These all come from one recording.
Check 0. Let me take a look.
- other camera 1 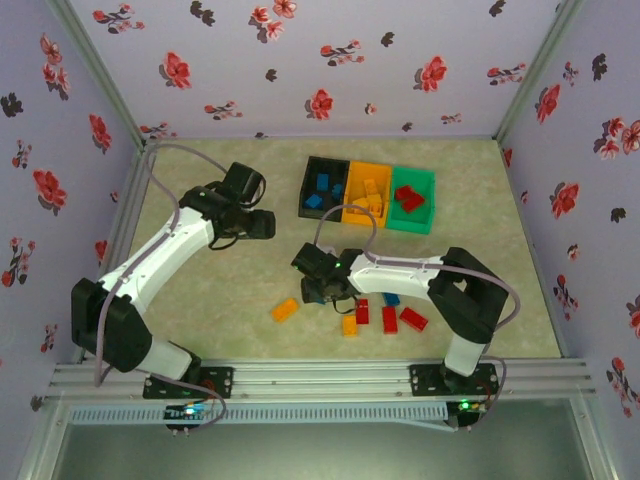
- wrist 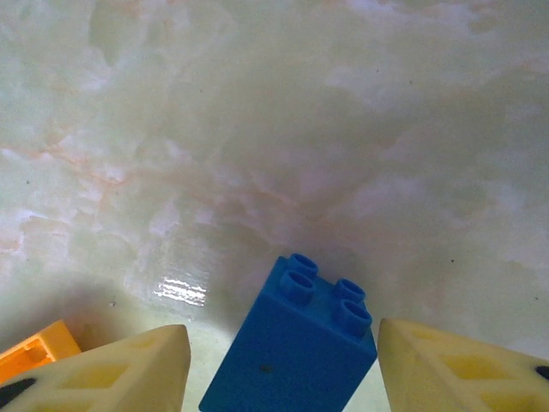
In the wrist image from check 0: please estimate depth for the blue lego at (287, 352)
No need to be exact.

0.08 m

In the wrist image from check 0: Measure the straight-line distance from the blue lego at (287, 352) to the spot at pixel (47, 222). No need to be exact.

0.10 m

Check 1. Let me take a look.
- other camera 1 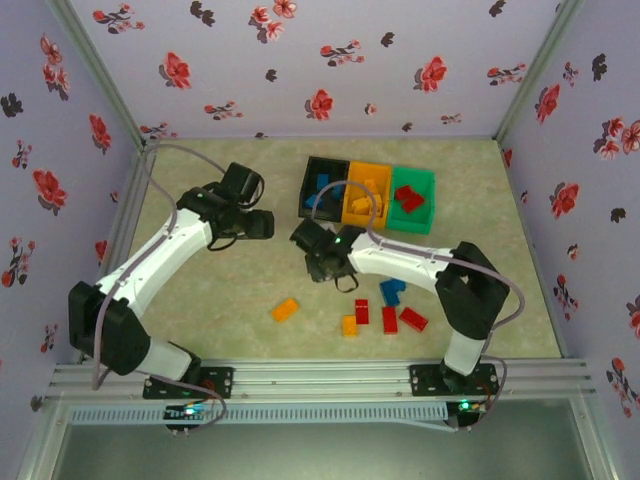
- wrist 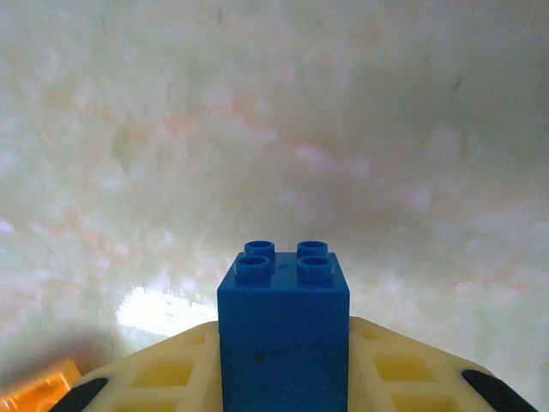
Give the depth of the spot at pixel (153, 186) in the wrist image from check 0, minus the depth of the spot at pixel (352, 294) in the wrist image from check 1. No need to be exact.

-0.04 m

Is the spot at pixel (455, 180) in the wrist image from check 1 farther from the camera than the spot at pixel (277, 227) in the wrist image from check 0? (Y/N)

Y

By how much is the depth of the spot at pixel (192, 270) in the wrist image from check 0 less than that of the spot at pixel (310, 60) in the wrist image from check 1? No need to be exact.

0.03 m

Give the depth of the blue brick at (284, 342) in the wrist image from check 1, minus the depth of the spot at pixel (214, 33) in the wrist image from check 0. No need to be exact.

-0.02 m

